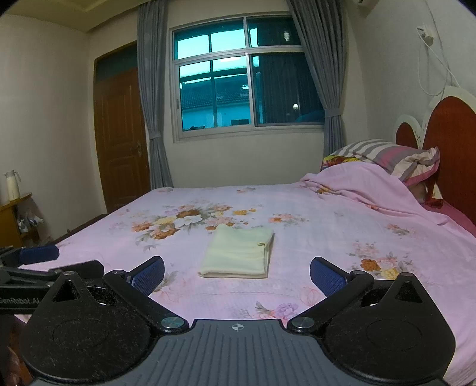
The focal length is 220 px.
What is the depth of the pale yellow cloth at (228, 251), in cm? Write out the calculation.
Physical span ~ 18.7 cm
Opposite edges: (207, 250), (269, 255)
Span in pixels = sqrt((269 - 207)**2 + (255 - 250)**2) = 62 px
Depth = focal length * physical span / span in pixels = 220 * 18.7 / 62 = 66.4 cm
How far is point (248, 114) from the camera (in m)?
2.13
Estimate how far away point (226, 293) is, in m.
0.47
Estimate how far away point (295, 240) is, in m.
0.70
